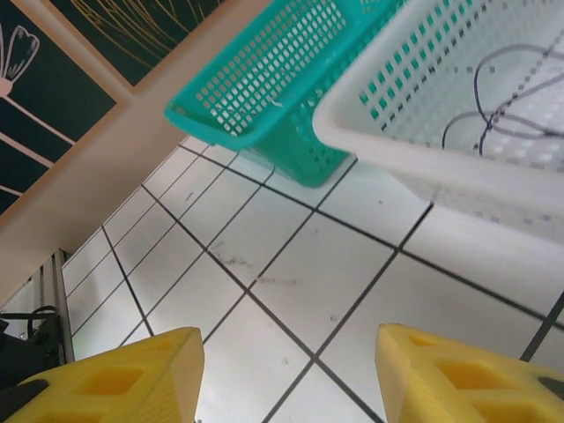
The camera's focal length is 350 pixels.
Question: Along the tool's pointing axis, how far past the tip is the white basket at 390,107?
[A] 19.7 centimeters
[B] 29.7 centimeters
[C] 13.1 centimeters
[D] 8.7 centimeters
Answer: A

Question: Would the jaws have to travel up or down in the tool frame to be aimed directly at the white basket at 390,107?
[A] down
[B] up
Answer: B

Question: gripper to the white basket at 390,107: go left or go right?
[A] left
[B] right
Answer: B

